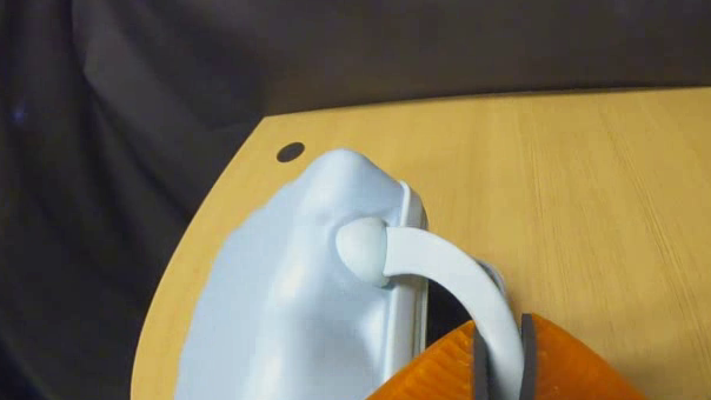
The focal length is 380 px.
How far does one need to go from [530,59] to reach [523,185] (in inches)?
10.18

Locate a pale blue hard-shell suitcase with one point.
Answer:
(279, 326)

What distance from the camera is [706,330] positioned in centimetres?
21.8

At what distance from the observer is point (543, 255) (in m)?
0.355

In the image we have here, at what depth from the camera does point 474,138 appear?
524 mm

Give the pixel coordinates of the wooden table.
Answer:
[655,206]

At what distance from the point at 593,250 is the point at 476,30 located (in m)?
0.406

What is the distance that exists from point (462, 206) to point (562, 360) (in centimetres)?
36.0

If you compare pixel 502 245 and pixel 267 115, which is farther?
pixel 267 115

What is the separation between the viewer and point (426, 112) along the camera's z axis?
0.611m

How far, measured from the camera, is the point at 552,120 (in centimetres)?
49.7

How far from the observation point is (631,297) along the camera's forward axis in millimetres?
281

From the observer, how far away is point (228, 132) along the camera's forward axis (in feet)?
2.727

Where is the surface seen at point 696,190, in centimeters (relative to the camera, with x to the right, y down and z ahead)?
(40.6, -0.5, 31.9)

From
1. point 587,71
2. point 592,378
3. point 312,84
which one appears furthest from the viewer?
point 312,84

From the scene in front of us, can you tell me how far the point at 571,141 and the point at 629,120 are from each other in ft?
0.374

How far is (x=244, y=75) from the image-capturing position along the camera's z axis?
2.276 feet

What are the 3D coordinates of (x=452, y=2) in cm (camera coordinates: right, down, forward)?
(11.9, -33.0, 47.5)

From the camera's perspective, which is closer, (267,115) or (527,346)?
(527,346)
